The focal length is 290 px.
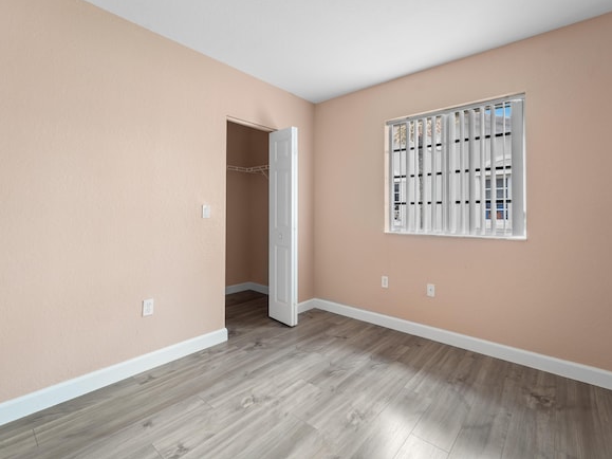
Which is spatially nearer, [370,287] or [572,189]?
[572,189]

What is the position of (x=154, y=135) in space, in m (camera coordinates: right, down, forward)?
(-1.23, -0.76, 2.34)

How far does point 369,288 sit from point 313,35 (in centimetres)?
259

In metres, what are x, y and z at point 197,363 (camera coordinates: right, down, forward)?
(-0.91, 1.11, 2.42)

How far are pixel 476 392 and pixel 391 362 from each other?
24.8 inches

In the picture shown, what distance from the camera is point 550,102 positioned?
7.84 ft

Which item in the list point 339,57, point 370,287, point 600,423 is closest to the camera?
point 600,423

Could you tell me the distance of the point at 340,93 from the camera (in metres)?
3.60

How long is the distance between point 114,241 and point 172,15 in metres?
1.72

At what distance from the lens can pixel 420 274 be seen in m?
3.08

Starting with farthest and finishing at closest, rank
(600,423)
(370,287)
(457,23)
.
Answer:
(370,287) > (457,23) > (600,423)

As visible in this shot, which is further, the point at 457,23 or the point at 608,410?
the point at 457,23

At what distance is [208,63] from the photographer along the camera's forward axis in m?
2.70

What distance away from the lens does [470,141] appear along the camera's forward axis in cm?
277

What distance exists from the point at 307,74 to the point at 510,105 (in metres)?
1.91

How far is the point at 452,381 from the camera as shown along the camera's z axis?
2236 millimetres

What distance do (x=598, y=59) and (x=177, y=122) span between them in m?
3.26

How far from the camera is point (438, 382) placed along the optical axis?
7.28 ft

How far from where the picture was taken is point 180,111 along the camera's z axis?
2.49 metres

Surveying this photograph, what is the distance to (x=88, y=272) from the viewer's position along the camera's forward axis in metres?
2.01

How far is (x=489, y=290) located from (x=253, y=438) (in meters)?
2.28

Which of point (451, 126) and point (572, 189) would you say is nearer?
point (572, 189)

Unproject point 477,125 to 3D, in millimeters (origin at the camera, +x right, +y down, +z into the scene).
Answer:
(1571, -959, 2757)
